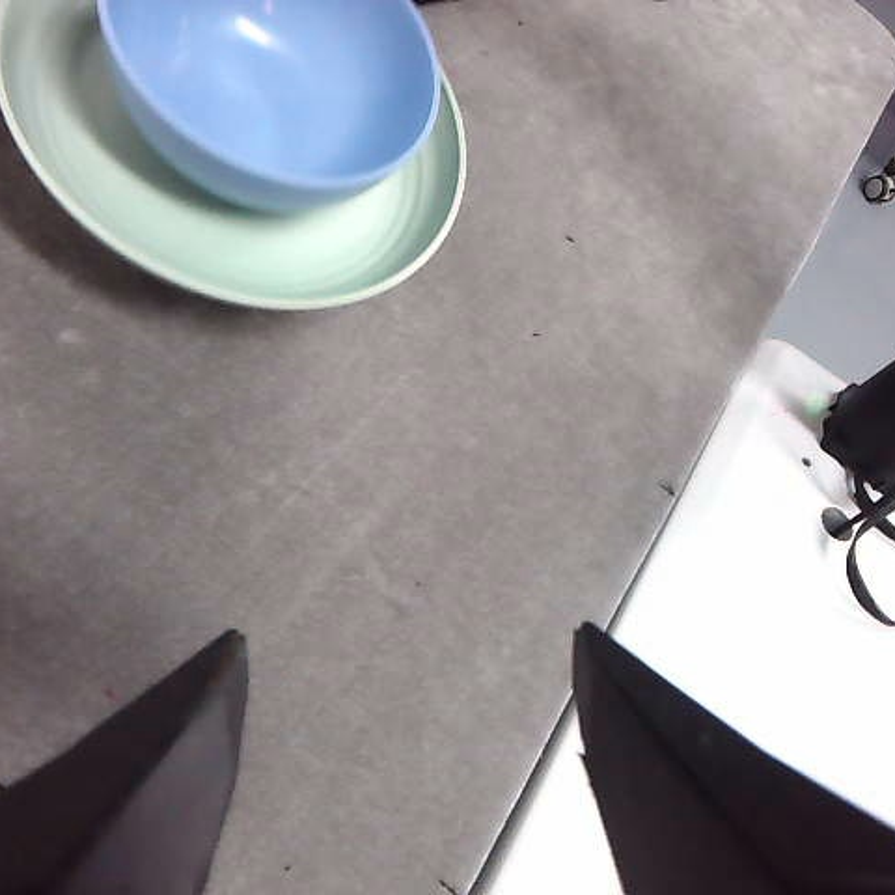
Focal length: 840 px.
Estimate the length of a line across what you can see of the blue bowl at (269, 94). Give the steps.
Real span ≈ 13.9 cm
Edges: (123, 106), (437, 106)
Span in pixels = 437 - 123 = 314 px
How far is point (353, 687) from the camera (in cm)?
33.0
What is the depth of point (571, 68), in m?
0.575
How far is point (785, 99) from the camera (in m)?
0.657
